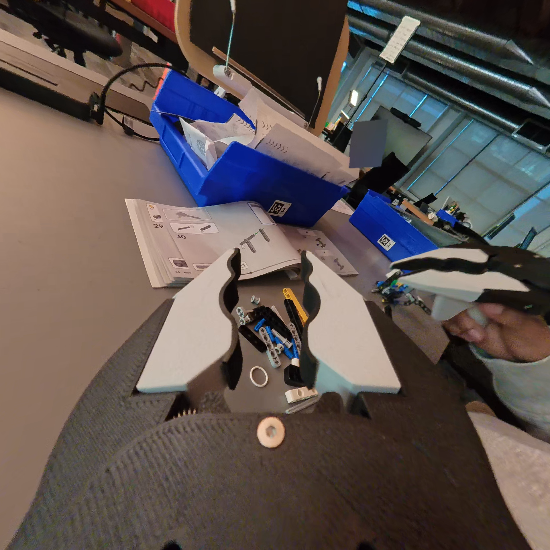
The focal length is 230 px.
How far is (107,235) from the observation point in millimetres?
206

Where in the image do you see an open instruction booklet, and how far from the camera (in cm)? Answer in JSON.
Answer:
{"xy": [208, 238], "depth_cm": 27.0}

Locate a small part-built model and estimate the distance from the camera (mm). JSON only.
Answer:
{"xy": [390, 287], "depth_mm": 428}

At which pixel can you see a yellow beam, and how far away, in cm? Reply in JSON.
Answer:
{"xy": [291, 296], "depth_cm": 27.6}

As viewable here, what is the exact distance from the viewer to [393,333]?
7.9 cm

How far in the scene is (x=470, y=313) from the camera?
25.0cm

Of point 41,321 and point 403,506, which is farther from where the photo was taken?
point 41,321

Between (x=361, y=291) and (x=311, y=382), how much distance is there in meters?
0.36

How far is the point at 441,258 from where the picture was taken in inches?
9.15

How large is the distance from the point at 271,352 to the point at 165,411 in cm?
15.9

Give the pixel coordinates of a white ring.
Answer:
[258, 376]

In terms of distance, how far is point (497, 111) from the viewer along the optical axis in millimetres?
4629

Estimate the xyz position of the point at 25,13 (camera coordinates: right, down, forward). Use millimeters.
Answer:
(-1442, -1517, 1336)

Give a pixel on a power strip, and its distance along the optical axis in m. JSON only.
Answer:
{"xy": [95, 104], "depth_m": 0.325}

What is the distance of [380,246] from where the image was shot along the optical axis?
0.66 metres

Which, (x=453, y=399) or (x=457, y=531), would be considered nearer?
(x=457, y=531)

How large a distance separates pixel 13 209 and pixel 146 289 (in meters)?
0.11

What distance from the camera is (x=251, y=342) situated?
0.21 meters

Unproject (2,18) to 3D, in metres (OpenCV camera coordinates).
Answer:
(-2.103, -1.981, 1.780)

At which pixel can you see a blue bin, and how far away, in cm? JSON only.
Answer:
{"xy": [253, 172], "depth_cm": 29.9}

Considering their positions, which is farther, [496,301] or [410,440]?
[496,301]

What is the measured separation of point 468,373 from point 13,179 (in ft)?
1.99

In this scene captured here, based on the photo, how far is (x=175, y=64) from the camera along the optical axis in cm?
145.7
